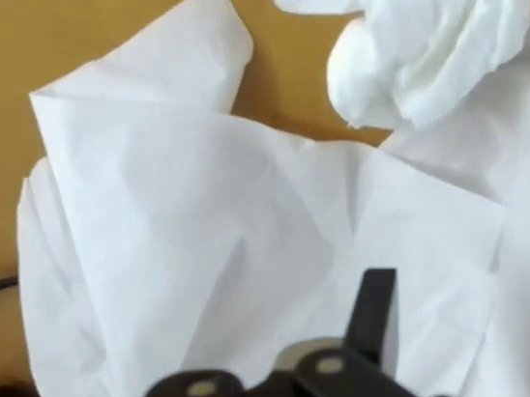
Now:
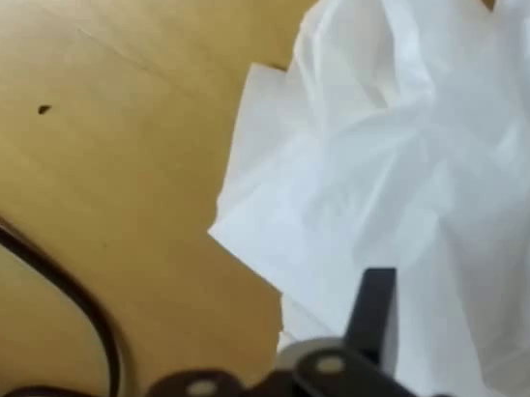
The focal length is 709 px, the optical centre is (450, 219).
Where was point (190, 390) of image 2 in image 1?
on the gripper
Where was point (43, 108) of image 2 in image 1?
out of view
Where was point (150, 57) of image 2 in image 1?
out of view
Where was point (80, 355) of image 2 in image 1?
out of view
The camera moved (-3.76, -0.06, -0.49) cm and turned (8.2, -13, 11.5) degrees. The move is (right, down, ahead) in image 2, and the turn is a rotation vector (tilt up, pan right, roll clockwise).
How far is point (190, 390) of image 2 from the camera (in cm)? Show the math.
Same point in image 1: it moves with the camera, so can't triangulate
Depth ≈ 10.5 cm
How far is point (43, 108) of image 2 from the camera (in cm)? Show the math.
Same point in image 1: out of view, so can't triangulate
Depth ≈ 22.6 cm
